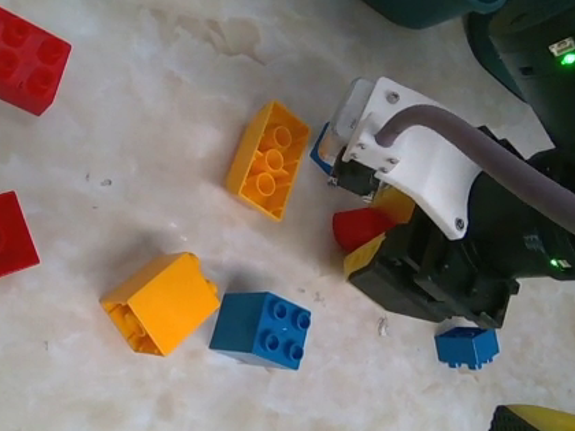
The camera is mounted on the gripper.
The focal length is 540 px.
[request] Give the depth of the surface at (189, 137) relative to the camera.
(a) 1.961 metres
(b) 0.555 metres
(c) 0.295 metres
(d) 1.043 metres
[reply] c
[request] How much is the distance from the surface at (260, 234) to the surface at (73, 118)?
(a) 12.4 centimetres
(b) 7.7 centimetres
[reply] a
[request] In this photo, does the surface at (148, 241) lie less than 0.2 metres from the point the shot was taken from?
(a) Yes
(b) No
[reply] b
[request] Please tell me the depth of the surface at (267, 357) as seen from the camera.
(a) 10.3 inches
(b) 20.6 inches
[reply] a
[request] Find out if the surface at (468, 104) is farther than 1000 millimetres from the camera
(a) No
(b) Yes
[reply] a
